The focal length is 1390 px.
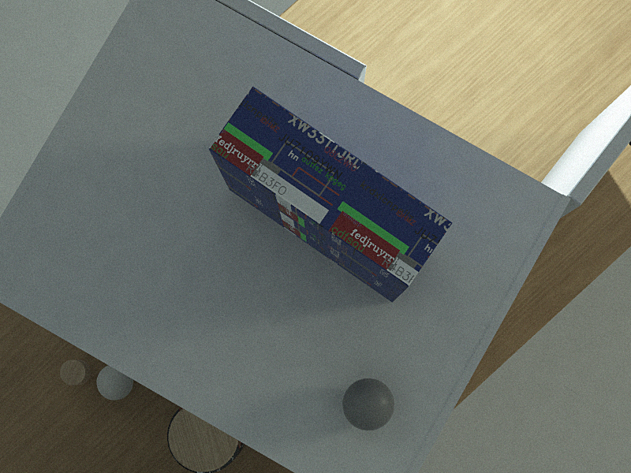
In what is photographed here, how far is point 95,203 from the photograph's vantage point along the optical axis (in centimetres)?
117.4

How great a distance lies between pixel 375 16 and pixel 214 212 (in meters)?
0.701

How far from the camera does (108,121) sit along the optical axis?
3.874 feet

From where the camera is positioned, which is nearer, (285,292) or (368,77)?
(285,292)

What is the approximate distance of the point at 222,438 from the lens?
1.623 m

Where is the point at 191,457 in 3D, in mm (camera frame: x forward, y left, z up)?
(1621, 145, -259)

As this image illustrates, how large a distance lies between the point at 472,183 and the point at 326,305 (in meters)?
0.161

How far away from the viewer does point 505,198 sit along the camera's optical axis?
3.848 ft

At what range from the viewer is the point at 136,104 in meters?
1.182

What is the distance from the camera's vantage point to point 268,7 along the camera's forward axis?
8.985 feet

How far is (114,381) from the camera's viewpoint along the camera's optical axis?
67.39 inches

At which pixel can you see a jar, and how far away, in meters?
(200, 444), 1.623 meters

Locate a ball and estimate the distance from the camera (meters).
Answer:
(113, 384), 1.711 meters

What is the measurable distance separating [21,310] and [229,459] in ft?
1.702

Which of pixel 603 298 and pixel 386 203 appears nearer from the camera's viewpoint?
pixel 386 203

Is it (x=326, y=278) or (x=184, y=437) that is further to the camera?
(x=184, y=437)

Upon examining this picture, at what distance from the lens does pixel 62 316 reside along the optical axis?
45.86 inches

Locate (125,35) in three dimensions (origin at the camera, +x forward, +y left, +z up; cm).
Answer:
(118.8, 16.2, 17.2)

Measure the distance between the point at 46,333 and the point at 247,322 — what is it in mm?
665
